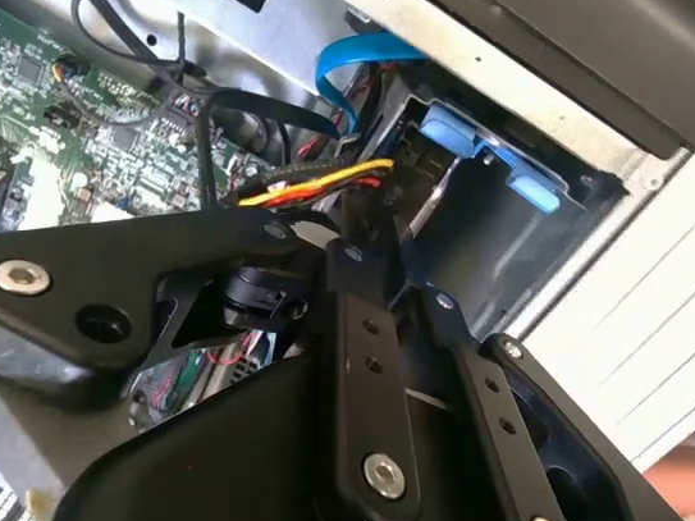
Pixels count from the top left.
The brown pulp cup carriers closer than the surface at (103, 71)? I can't find the brown pulp cup carriers in this picture.
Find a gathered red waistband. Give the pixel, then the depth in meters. This photo doesn't show any gathered red waistband.
